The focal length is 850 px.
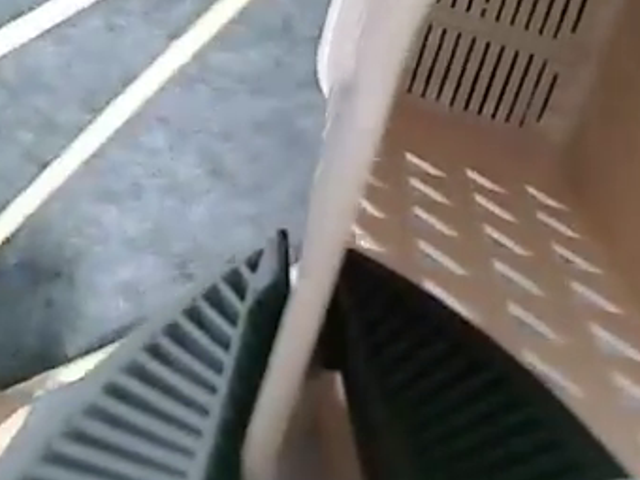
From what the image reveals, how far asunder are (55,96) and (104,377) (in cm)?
15.8

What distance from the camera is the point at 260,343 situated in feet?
0.368

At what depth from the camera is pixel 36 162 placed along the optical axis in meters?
0.247

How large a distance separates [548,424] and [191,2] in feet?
0.574

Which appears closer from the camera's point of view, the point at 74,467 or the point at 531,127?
the point at 74,467

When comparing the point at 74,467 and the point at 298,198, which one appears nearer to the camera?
the point at 74,467

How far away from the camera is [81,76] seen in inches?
9.38

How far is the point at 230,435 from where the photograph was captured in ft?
0.322

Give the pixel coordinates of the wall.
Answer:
(537, 177)

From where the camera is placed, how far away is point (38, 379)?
0.268 m

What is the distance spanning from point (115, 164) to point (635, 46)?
14.9cm

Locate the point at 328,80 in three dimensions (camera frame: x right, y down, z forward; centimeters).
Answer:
(0.2, -4.4, 23.0)

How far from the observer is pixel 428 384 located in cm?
9.5

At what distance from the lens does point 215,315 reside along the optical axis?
0.112 meters

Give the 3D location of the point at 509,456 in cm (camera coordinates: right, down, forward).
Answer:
(1.9, 2.1, 8.6)

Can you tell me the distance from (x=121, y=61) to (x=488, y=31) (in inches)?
4.09

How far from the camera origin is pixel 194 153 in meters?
0.242
